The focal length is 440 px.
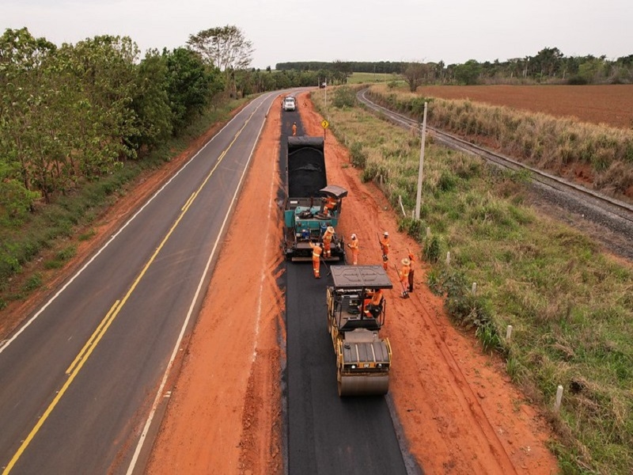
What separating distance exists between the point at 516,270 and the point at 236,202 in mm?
15467

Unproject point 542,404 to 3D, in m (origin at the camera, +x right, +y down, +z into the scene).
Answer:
(5.44, 4.03, 10.52)

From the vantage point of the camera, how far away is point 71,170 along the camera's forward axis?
76.6 ft

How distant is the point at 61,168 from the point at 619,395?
26004 mm

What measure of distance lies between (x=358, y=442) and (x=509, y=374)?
15.7ft

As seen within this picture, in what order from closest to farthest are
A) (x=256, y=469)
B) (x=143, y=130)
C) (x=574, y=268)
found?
(x=256, y=469), (x=574, y=268), (x=143, y=130)

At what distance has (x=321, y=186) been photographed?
842 inches

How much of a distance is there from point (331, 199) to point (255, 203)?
7.66 metres

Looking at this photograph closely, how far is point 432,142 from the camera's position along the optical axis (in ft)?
127

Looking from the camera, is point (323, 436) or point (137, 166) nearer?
point (323, 436)

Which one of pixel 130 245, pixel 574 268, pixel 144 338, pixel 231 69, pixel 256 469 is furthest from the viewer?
pixel 231 69

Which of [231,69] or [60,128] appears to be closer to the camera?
[60,128]

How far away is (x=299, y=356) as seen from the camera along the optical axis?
491 inches

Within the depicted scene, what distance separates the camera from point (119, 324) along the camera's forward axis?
568 inches

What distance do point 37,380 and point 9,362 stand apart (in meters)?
1.55

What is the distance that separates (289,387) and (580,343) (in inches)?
320

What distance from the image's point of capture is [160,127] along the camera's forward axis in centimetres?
3206

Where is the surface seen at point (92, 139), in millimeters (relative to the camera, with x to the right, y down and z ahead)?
(-12022, -5237, 23406)

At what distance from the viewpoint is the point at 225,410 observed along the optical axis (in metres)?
10.8

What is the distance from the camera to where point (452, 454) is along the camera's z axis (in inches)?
372

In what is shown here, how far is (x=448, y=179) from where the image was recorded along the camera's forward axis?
2650 cm

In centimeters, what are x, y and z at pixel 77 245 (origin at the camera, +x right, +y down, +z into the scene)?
(-1111, 39, 2034)
